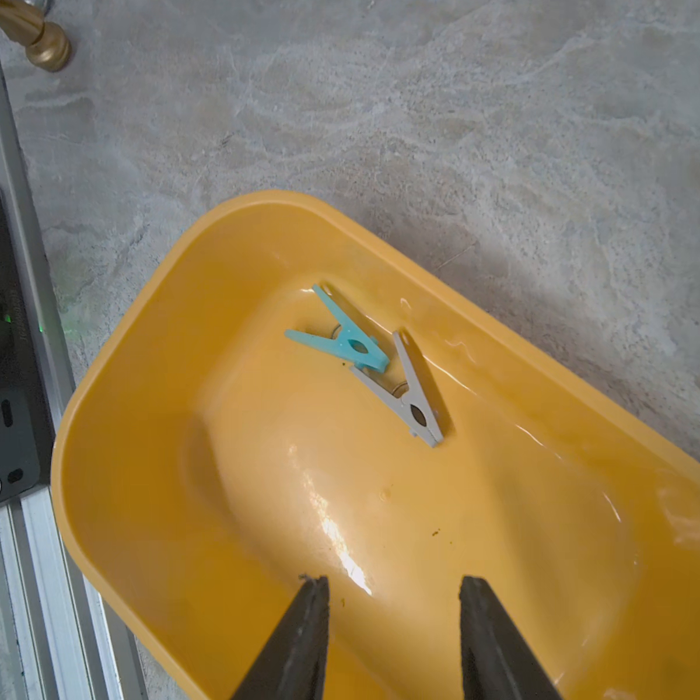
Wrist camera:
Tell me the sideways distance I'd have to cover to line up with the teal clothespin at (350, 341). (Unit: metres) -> left: 0.025
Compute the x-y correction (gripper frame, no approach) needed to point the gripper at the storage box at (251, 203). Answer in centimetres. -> left: 6.0; up: 7.2
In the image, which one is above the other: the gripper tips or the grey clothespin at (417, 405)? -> the grey clothespin at (417, 405)
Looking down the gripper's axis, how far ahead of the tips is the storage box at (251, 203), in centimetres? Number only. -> 10.7
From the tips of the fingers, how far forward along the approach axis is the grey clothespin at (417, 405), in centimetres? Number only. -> 10.4
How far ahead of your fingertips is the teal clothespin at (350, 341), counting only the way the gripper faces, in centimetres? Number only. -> 12.7
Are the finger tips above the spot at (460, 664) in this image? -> yes
